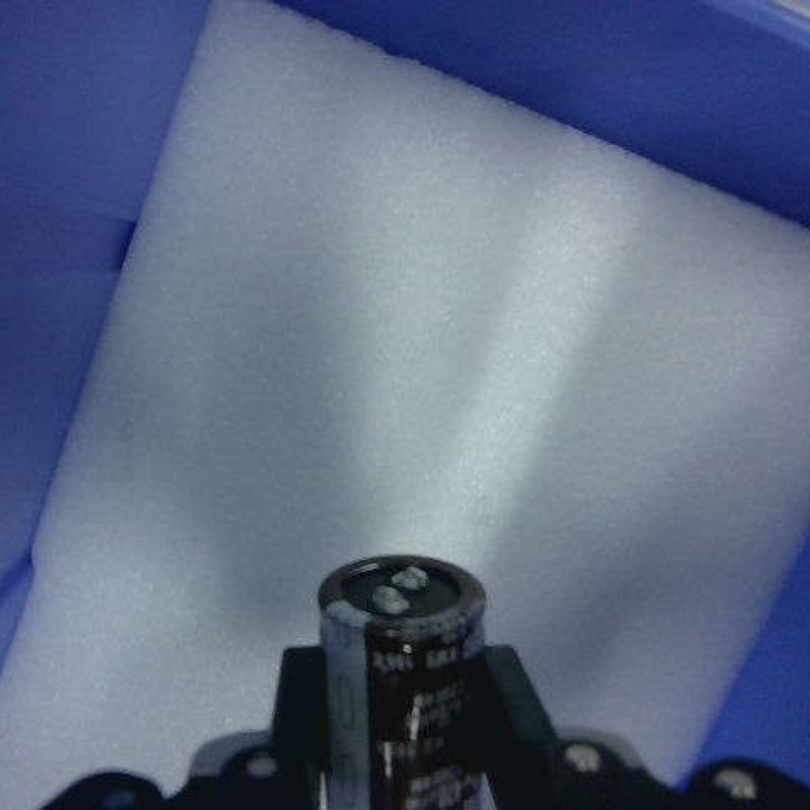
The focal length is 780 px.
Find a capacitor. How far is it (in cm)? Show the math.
Position in the image: (400, 616)
Edges: (328, 682), (471, 682)
Size in the image = 471 - 328 = 143 px
Real size ≈ 2.5 cm
Depth = focal length × real size / size in the image = 780 × 2.5 / 143 = 13.6 cm
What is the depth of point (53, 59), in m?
0.119
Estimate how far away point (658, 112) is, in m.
0.170
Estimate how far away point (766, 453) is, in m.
0.213
